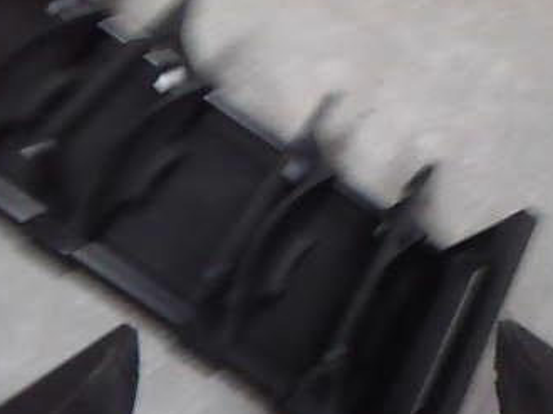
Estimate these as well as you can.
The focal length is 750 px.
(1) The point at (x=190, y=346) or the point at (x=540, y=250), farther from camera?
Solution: The point at (x=540, y=250).
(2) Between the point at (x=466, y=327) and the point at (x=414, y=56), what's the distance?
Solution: 0.201m.
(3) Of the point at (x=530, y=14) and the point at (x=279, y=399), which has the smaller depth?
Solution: The point at (x=279, y=399).
